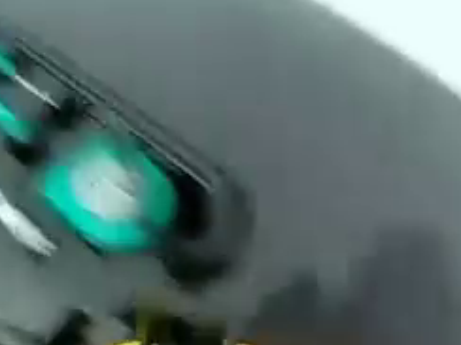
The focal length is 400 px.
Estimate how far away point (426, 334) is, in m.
0.199
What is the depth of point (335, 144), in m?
0.265
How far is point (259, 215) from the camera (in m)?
0.234
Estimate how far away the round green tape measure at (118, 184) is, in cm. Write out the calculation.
Actual size: about 5.6 cm
Opposite edges: (74, 230), (148, 155)
Size in pixels = sqrt((148 - 74)^2 + (230 - 155)^2) = 105 px
Depth = focal length * actual size / size in pixels = 400 * 5.6 / 105 = 21.3 cm
